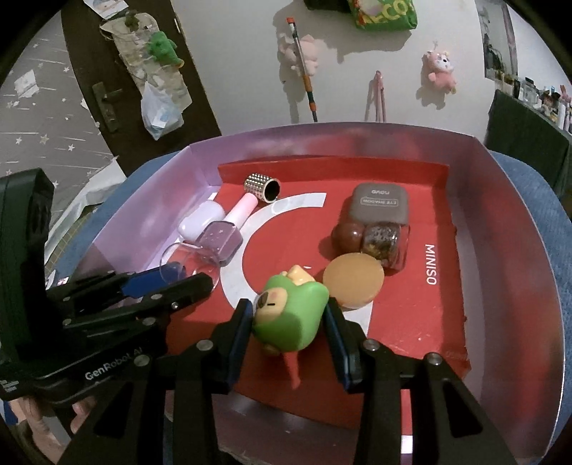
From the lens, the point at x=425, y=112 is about 0.885m away.
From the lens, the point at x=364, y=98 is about 0.956m away.
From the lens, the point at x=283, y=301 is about 0.103m away.
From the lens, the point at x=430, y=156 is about 0.153m away.
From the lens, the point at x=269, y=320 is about 0.101m away.
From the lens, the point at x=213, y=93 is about 1.117m away.
